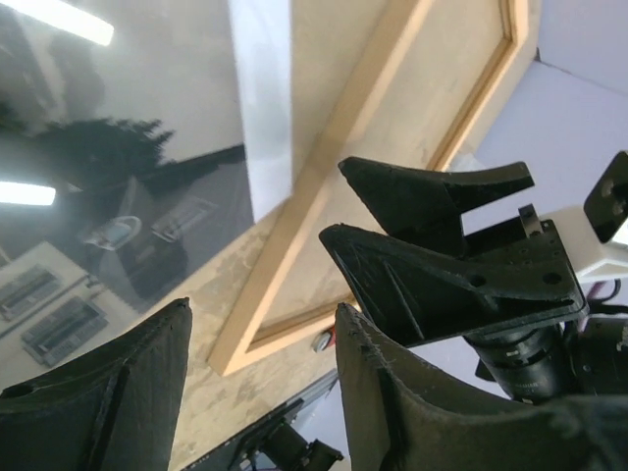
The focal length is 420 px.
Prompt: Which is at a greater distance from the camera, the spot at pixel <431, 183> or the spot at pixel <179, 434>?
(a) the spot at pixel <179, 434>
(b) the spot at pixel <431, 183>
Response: a

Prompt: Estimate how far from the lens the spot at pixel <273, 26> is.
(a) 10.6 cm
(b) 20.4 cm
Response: b

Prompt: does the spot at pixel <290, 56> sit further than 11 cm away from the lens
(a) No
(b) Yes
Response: b

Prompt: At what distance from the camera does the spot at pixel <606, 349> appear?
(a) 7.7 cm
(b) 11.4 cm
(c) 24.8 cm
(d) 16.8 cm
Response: c

